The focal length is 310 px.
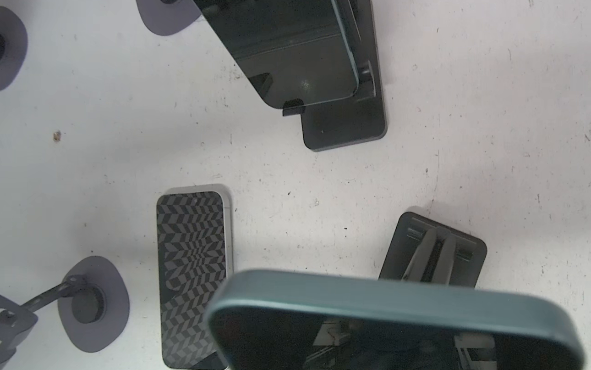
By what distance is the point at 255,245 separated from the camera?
0.290 meters

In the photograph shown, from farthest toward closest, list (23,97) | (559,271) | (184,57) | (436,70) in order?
(23,97) → (184,57) → (436,70) → (559,271)

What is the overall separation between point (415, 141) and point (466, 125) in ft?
0.133

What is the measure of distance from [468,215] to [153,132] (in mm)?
309

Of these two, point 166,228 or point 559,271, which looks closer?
point 559,271

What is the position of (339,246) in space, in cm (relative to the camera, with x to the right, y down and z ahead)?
(3.8, 4.9, 25.3)

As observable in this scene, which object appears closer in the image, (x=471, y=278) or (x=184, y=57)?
(x=471, y=278)

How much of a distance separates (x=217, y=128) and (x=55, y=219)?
0.208 metres

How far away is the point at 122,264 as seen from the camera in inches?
13.94

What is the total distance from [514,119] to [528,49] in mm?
51

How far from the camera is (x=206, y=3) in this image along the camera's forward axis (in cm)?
18.8

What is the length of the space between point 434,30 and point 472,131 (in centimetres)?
8.5

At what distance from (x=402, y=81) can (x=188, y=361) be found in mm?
299

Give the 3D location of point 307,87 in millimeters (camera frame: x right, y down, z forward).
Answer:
(12, -63, 227)

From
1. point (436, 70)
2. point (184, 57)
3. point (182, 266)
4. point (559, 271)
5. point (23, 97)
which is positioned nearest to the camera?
point (559, 271)

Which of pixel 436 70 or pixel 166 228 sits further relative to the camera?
pixel 166 228

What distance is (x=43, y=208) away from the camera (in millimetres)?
409

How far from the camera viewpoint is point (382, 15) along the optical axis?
262mm

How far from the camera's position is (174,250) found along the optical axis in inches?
12.54

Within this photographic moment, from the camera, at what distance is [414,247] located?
0.215 m

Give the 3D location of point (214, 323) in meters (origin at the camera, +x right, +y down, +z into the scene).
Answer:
(-0.015, 0.026, 0.065)

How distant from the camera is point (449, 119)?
22.6 centimetres

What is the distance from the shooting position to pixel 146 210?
349 mm
